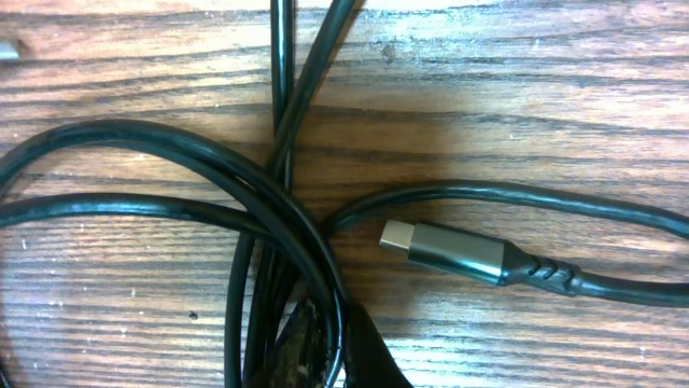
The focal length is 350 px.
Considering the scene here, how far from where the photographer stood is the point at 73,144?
0.091 m

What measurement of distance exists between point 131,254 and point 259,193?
4.7 cm

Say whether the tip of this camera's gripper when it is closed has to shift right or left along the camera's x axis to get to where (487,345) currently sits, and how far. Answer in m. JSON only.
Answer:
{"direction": "right", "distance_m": 0.040}

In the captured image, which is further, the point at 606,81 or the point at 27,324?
the point at 27,324

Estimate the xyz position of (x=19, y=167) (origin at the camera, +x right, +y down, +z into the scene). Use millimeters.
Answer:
(-89, -7, 96)

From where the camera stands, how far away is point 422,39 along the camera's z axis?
0.260 feet

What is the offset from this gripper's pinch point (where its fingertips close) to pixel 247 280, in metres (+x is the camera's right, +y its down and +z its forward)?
(-0.026, -0.010, 0.003)

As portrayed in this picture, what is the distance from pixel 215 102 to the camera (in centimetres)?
8.7

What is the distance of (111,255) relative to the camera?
101 millimetres

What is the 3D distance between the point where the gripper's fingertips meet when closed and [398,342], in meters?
0.018

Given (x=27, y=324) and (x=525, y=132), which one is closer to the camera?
(x=525, y=132)

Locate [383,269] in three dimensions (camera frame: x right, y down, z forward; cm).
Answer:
(1.1, 2.1, 9.3)

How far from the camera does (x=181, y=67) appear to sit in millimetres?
86

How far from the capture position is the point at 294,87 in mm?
84

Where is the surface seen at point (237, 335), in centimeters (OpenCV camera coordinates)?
(-3.0, 4.1, 9.9)

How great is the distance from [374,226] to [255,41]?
0.054 meters

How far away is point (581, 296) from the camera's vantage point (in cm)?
8.9

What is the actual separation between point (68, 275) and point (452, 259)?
0.364ft

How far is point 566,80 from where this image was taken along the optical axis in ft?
0.256

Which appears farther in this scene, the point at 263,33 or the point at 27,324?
the point at 27,324

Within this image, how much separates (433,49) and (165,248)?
8.8cm

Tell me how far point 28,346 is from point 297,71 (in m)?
0.123

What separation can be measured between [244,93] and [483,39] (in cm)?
5.7

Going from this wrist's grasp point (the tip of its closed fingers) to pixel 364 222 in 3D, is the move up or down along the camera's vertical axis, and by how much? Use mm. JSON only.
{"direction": "up", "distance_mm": 27}

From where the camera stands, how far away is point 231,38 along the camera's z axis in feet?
0.274
